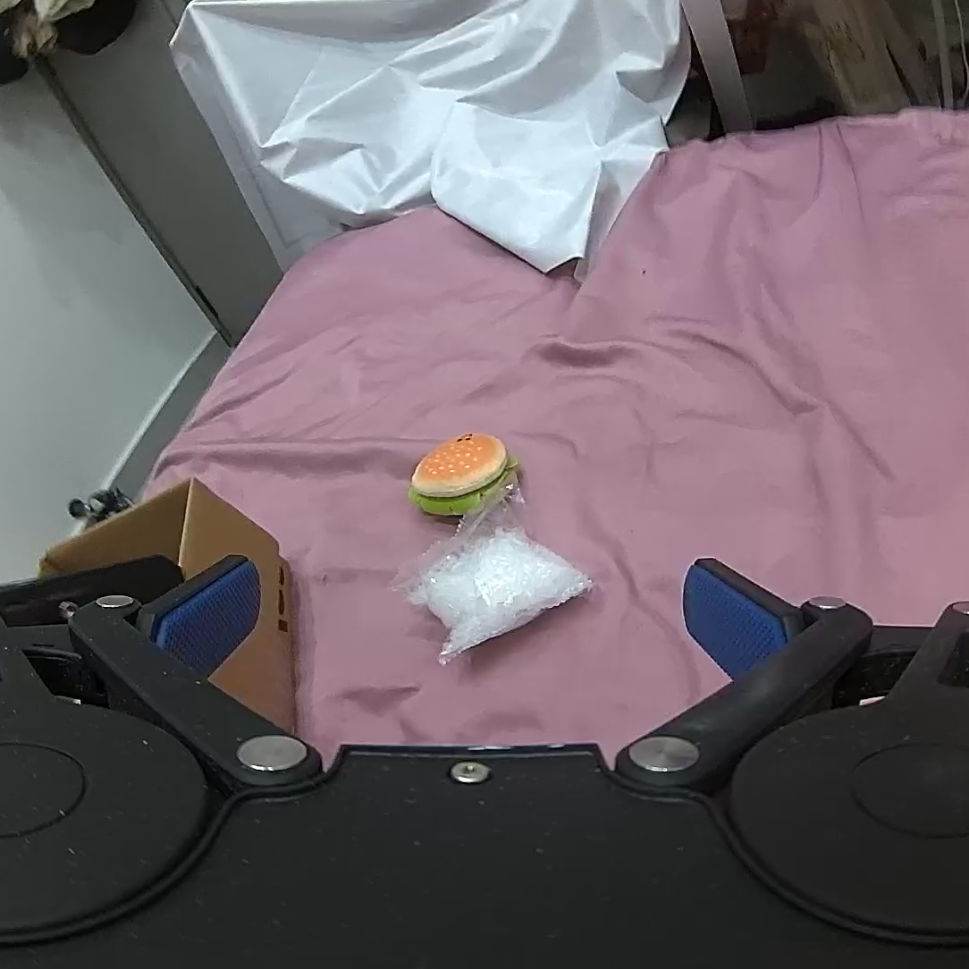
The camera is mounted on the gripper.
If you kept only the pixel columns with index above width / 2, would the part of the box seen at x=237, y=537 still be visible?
no
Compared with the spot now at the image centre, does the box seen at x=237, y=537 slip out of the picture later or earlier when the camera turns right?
earlier
